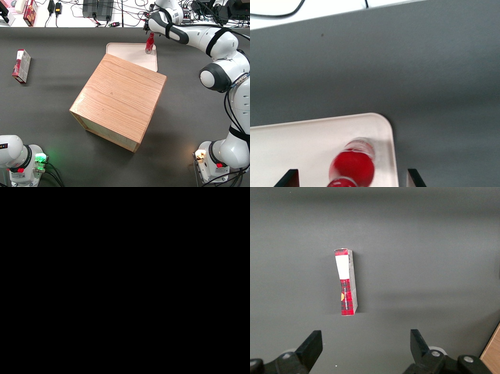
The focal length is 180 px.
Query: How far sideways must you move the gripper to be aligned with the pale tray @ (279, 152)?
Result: Left: 5 inches
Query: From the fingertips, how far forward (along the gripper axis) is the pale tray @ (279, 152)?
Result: 6 inches
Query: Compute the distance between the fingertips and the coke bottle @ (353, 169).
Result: 2 inches
